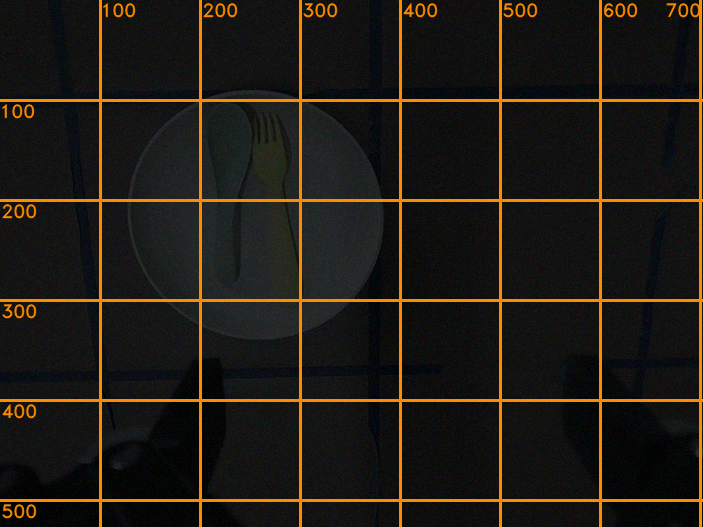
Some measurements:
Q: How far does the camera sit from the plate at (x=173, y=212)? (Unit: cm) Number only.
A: 45
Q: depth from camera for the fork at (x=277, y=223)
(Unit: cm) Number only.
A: 46
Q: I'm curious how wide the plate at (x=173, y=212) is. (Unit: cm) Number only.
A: 20
